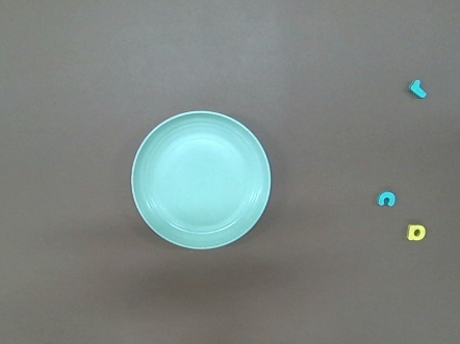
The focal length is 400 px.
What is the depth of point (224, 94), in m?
0.566
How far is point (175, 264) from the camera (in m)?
0.621
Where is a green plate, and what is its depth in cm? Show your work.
Position in the image: (202, 169)
Endpoints: (131, 180), (270, 180)
Span in pixels = 270 - 131 = 139 px
Real span ≈ 19.5 cm
Distance from the camera = focal length × real span / span in pixels = 400 × 19.5 / 139 = 56.1 cm
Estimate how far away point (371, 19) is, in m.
0.544
